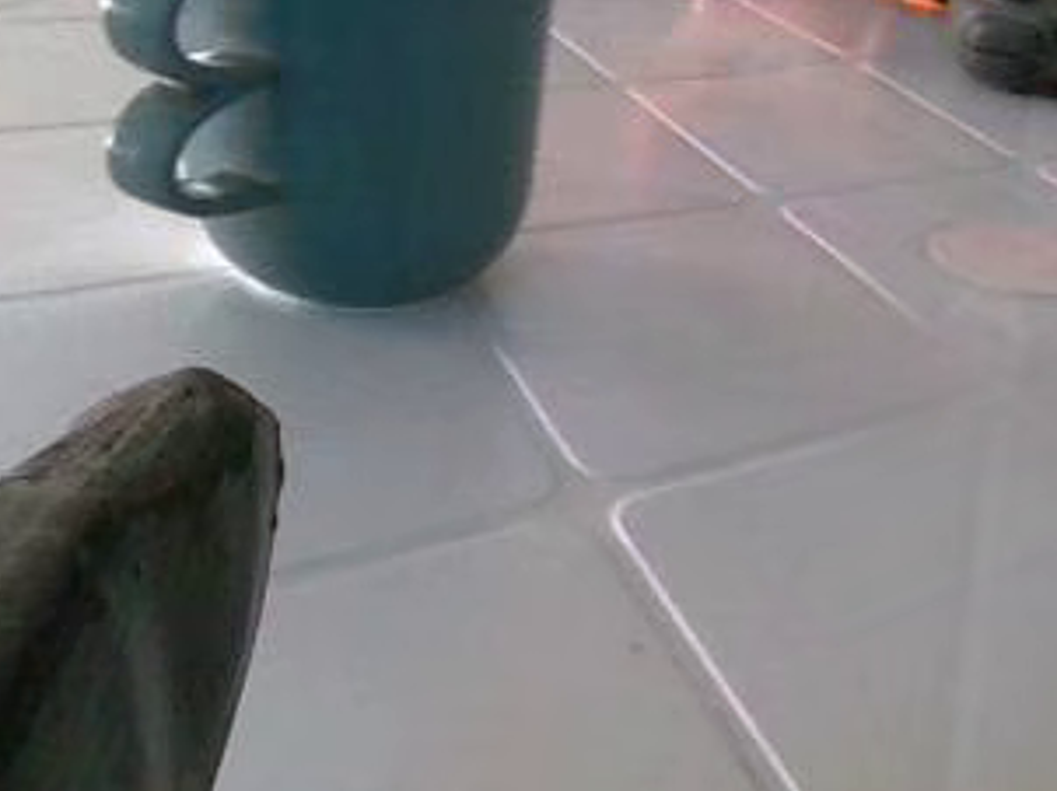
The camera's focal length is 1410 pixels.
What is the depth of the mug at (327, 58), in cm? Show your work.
Actual size ≈ 8.1 cm
Edges: (109, 32), (536, 84)
Size in pixels = √((536 - 109)² + (84 - 32)²) = 430 px
Depth = focal length × actual size / size in pixels = 1410 × 8.1 / 430 = 26.6 cm
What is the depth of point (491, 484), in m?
0.247
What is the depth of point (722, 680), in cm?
20.8
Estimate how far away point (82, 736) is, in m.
0.067
